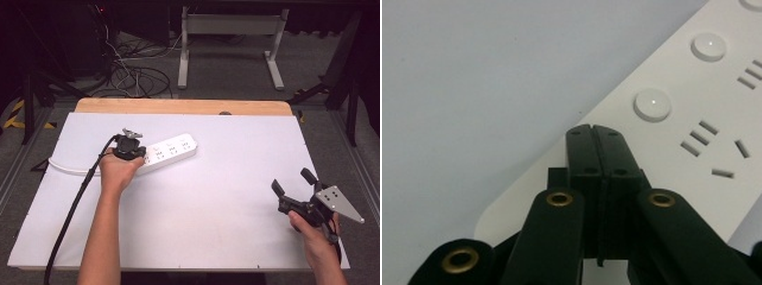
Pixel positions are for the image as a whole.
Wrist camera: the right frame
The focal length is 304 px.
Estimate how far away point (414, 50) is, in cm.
18.0
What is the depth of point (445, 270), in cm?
5.7
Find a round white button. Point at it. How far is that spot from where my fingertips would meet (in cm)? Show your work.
Where the fingertips would meet: pixel (596, 185), depth ≈ 11.2 cm
Round white button: pixel (652, 103), depth ≈ 12.1 cm
Ahead = object depth - fingertip depth = 12.1 - 11.2 = 0.9 cm
Right of the fingertips ≈ 2.3 cm
Down from the fingertips ≈ -3.2 cm
Distance = √(ahead² + right² + down²) = √(0.9² + 2.3² + (-3.2)²) = 4.0 cm
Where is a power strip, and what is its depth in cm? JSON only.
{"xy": [720, 105], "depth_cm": 12.2}
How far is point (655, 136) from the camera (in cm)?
11.6
